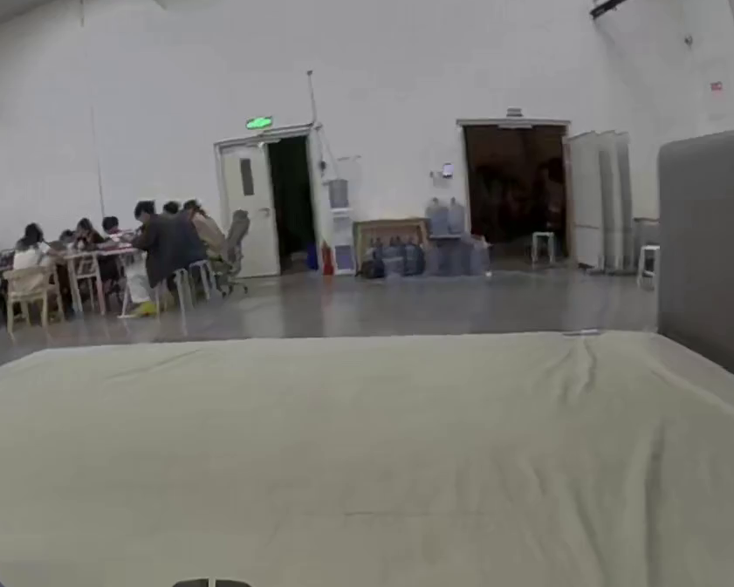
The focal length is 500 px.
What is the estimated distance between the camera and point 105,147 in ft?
22.528

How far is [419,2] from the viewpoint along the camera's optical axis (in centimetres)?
668.5

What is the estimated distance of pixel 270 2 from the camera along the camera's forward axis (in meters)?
6.624

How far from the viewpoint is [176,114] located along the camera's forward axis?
269.42 inches

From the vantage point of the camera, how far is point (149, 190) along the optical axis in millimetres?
7004

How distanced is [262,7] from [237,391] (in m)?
7.296

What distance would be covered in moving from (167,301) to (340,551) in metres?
5.042

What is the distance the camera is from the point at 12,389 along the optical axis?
100.7 centimetres

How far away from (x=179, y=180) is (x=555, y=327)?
5644 millimetres

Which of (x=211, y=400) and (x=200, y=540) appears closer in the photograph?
(x=200, y=540)

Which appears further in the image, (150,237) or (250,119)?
(250,119)

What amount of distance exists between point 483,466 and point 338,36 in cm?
728.5

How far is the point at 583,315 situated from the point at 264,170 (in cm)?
479.7

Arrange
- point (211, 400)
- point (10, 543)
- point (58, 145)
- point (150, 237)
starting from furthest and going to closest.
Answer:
point (58, 145)
point (150, 237)
point (211, 400)
point (10, 543)

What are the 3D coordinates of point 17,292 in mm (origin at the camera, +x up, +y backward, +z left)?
(118, -4530, 3802)

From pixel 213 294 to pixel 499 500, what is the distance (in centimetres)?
549.0

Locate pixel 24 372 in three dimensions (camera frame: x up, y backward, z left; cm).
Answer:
(-20.7, -114.6, 95.6)

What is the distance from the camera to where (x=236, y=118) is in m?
6.896

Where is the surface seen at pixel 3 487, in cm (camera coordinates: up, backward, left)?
(-28.0, -54.4, 51.9)

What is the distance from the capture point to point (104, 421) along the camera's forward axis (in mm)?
805

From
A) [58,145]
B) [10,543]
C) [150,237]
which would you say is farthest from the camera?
[58,145]

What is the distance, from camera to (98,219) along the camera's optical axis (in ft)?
23.071

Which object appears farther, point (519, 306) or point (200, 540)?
point (519, 306)
